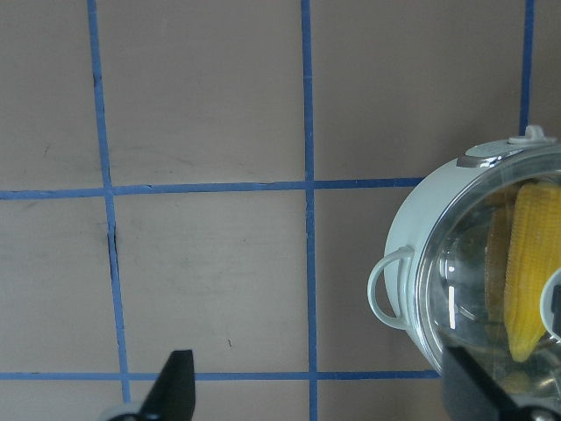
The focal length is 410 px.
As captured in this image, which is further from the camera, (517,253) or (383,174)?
(383,174)

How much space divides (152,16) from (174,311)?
347 millimetres

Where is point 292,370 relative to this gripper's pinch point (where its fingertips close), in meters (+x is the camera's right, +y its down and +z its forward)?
(-0.002, 0.142, 0.345)

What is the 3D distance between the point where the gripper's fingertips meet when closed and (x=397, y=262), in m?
0.234

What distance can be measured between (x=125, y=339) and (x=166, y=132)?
26.4cm

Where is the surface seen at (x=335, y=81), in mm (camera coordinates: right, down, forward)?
(57, -145, 455)

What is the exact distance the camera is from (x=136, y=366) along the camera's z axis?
0.514 metres

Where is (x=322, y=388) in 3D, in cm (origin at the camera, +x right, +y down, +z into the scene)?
(4.7, 22.3, 50.7)

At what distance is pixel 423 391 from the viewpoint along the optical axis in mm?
502

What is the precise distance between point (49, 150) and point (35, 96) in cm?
6.3

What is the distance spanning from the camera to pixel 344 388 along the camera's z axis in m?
0.506

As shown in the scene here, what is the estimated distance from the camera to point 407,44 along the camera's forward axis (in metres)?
0.447

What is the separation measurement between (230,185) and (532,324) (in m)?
0.347

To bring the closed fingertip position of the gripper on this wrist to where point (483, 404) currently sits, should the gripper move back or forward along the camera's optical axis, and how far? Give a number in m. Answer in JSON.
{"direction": "back", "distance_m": 0.046}

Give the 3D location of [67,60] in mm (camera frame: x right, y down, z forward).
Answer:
(-249, -172, 465)

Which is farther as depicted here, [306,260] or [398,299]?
[306,260]

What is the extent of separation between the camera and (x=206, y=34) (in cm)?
45.4

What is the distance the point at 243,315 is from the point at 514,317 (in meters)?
0.297

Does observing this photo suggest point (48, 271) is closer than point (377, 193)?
No

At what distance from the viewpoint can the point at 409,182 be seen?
0.468 metres

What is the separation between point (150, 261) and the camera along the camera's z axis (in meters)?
0.494

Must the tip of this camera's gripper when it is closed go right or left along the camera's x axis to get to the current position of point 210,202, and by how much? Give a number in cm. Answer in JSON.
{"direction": "left", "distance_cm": 9.9}

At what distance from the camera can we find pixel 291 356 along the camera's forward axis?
0.503 metres

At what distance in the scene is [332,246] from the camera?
0.482 m

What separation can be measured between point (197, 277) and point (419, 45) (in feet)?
1.213

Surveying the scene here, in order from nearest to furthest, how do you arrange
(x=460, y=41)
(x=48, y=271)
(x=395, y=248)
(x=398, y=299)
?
(x=398, y=299), (x=395, y=248), (x=460, y=41), (x=48, y=271)

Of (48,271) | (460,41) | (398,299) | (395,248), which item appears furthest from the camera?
(48,271)
